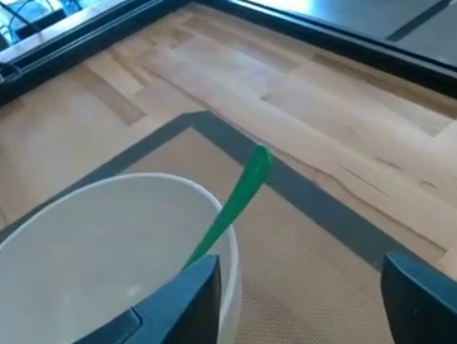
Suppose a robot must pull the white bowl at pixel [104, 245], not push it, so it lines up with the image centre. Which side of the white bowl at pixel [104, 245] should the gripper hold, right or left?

right

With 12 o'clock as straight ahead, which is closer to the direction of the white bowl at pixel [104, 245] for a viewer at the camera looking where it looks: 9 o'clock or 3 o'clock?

9 o'clock

